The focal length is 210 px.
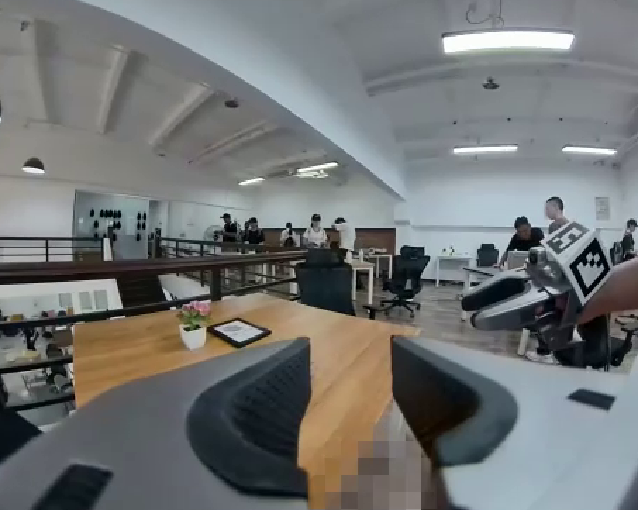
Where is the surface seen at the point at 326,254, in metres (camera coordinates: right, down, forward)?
(0.060, -0.005, 1.846)

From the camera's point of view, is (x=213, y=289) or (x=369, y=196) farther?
(x=369, y=196)

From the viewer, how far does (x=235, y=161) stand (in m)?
5.571

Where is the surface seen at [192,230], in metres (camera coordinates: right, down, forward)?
(-3.620, -0.646, 5.699)

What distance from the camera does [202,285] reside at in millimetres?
3872

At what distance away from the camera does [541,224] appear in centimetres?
325.0

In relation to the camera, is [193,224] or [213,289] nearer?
[213,289]

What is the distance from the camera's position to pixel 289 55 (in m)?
1.413

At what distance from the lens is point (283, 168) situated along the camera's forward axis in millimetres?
5458

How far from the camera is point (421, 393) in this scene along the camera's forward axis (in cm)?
6.7

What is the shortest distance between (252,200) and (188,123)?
8.402 feet

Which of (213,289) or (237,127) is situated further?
(237,127)

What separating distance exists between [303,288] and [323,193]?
441.7 cm

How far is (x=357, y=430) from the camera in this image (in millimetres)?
348

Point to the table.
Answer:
[149, 351]

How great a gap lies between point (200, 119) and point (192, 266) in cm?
426.8

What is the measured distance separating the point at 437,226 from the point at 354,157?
3240mm

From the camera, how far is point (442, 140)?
3586 mm
